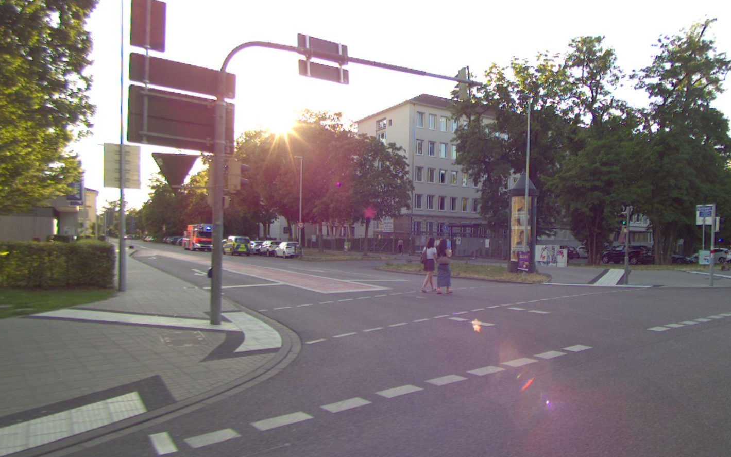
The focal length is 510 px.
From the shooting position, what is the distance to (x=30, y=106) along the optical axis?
56.4ft

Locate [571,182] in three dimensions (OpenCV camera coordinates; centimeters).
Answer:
(1460, -315, 3549)

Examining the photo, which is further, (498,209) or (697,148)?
(498,209)

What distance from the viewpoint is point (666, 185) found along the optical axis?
121 feet

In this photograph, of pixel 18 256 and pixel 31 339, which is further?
pixel 18 256

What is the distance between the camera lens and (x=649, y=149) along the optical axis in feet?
114

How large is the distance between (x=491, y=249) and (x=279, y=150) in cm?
2602

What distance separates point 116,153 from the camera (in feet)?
50.3

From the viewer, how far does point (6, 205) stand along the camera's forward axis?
93.2ft

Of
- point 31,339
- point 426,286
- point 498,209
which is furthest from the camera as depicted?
point 498,209

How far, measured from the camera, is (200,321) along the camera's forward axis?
32.3ft

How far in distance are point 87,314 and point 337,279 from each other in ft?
35.7

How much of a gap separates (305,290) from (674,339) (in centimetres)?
1081

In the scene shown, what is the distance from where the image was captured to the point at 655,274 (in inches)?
1023

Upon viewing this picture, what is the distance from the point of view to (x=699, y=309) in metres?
11.5

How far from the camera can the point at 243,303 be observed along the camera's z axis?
44.2 feet

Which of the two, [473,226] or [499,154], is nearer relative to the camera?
[499,154]

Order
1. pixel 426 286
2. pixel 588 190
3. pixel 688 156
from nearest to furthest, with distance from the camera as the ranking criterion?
pixel 426 286, pixel 688 156, pixel 588 190

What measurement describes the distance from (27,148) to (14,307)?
936 centimetres

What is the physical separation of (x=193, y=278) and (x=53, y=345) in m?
13.5

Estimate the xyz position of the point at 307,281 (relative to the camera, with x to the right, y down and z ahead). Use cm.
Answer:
(-217, 193, 1951)

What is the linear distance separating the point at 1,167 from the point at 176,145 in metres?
10.0

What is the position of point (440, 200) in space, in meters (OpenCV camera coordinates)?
(9.38, -3.34, 63.30)
